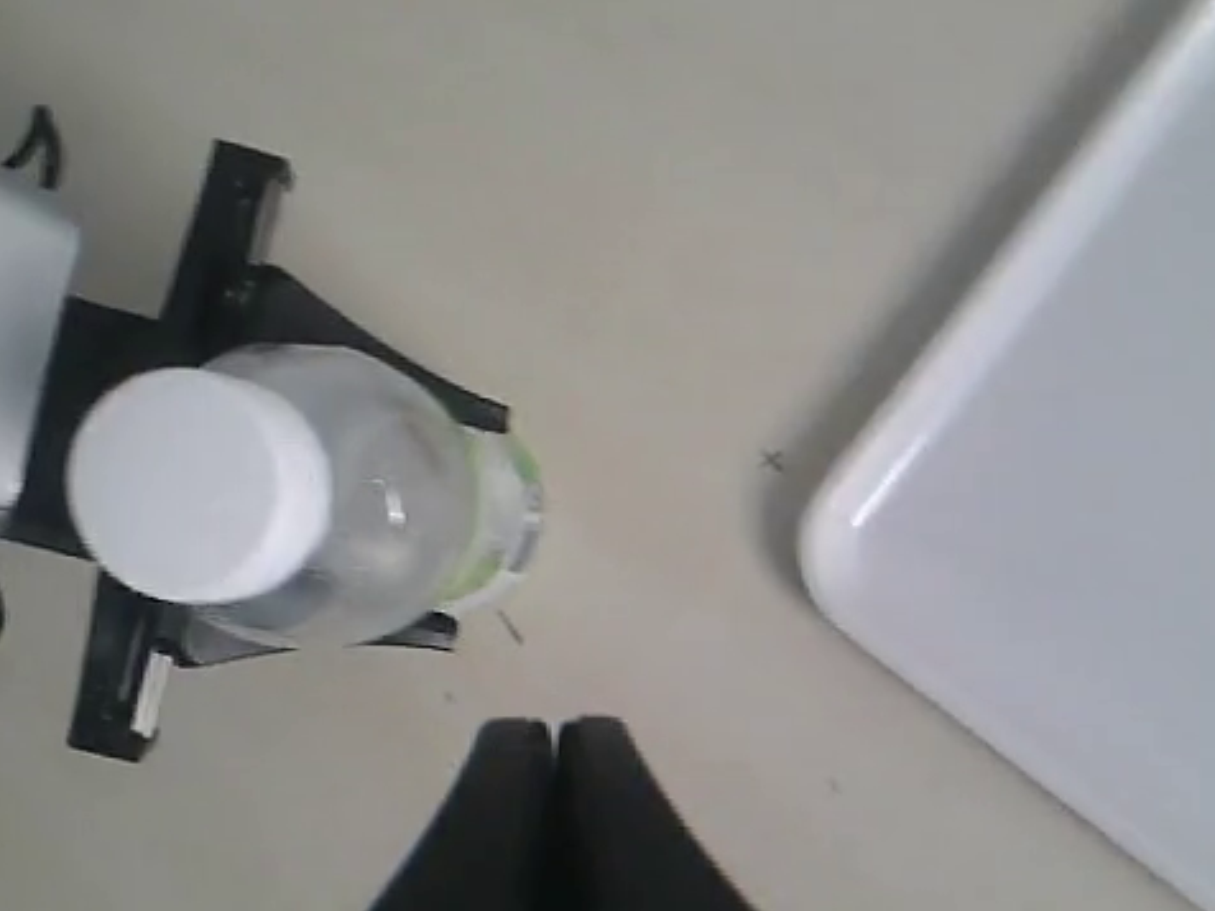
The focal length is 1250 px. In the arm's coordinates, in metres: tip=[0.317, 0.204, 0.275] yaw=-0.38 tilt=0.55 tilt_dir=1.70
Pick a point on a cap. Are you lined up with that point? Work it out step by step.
Cap: at (197, 486)
Going straight down, the gripper lands at: (793, 674)
Gap right in the picture: about -0.082 m
Gap up in the picture: about 0.040 m
Picture right, in the arm's axes = (cos(yaw), sin(yaw)) = (cos(-0.38), sin(-0.38)) = (0.929, -0.371)
Picture up, in the arm's axes = (-sin(yaw), cos(yaw)) = (0.371, 0.929)
Move = gap right * picture right + gap up * picture up = -0.082 * (0.929, -0.371) + 0.040 * (0.371, 0.929) = (-0.061, 0.068) m
Goal = tip + move = (0.317, 0.204) + (-0.061, 0.068) = (0.256, 0.272) m
Length of the move = sqrt((-0.061)^2 + 0.068^2) = 0.091 m
Lined up (within 0.02 m)? 0.091 >= 0.02, so no
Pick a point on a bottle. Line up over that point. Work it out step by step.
Bottle: at (294, 493)
Going straight down, the gripper lands at: (793, 674)
Gap right in the picture: about -0.067 m
Gap up in the picture: about 0.039 m
Picture right, in the arm's axes = (cos(yaw), sin(yaw)) = (cos(-0.38), sin(-0.38)) = (0.929, -0.371)
Picture up, in the arm's axes = (-sin(yaw), cos(yaw)) = (0.371, 0.929)
Move = gap right * picture right + gap up * picture up = -0.067 * (0.929, -0.371) + 0.039 * (0.371, 0.929) = (-0.048, 0.061) m
Goal = tip + move = (0.317, 0.204) + (-0.048, 0.061) = (0.269, 0.265) m
Length of the move = sqrt((-0.048)^2 + 0.061^2) = 0.078 m
Lined up before the move (within 0.02 m)? 0.078 >= 0.02, so no
